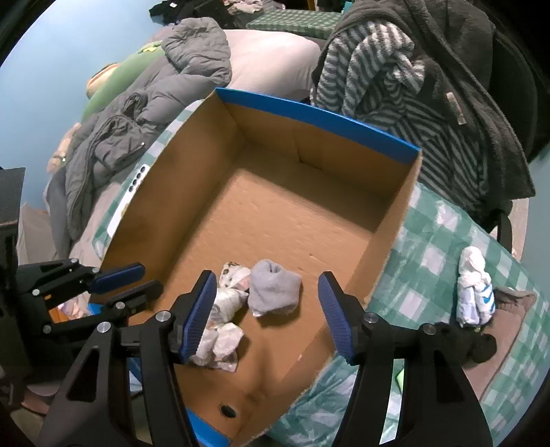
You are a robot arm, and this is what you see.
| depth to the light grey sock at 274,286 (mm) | 184 |
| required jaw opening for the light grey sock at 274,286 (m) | 0.047 |
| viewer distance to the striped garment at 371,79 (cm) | 27.8 |
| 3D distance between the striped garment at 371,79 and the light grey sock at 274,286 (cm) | 37.0 |
